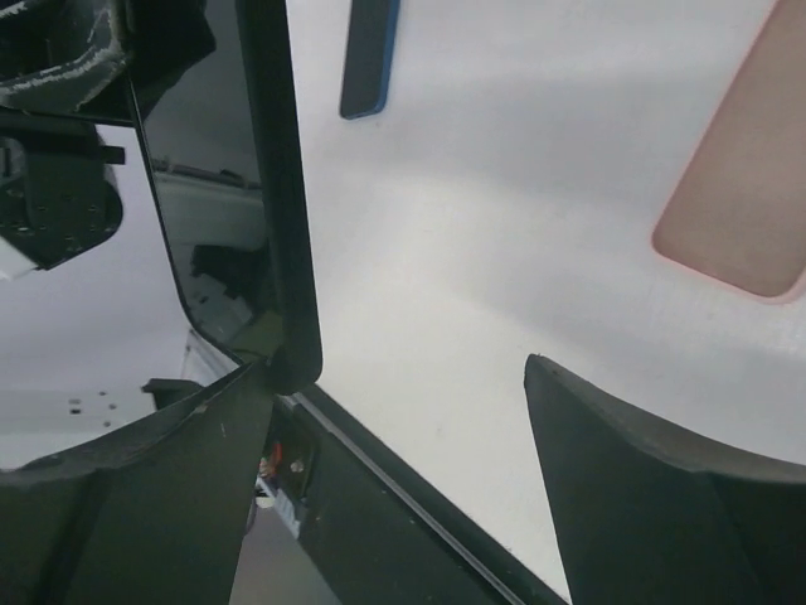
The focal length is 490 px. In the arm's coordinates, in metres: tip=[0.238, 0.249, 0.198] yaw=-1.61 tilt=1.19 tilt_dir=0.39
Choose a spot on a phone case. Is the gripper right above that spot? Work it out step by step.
Phone case: pixel (744, 203)
Where the gripper would land: (399, 366)
Error right in the picture: about 0.056 m
Error up in the picture: about 0.080 m
Picture right, in the arm's axes = (cos(yaw), sin(yaw)) = (cos(-1.61), sin(-1.61)) = (-0.039, -0.999)
Picture up, in the arm's axes = (-sin(yaw), cos(yaw)) = (0.999, -0.039)
Move = error right * picture right + error up * picture up = 0.056 * (-0.039, -0.999) + 0.080 * (0.999, -0.039) = (0.078, -0.059) m
Goal = tip + move = (0.238, 0.249) + (0.078, -0.059) = (0.316, 0.190) m
Distance to move = sqrt(0.078^2 + (-0.059)^2) = 0.098 m
Lined up (within 0.02 m)? 0.098 >= 0.02, so no
